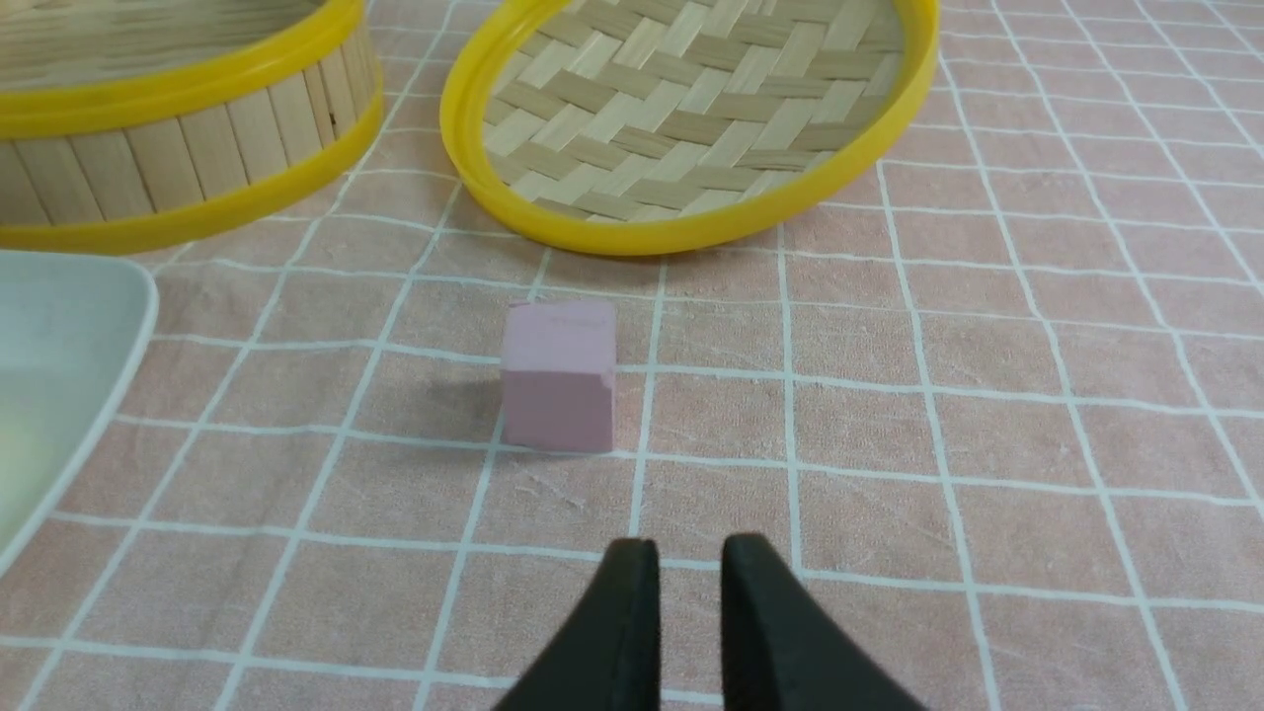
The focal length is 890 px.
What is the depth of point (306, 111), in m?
0.389
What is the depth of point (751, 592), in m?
0.096
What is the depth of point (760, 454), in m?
0.297
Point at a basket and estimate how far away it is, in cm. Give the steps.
Position in the image: (656, 121)
Edges: (441, 127), (904, 127)
Span in pixels = 904 − 441 = 463 px
True span ≈ 20.9 cm
Depth = focal length × true span ÷ span in pixels = 890 × 20.9 ÷ 463 = 40.2 cm
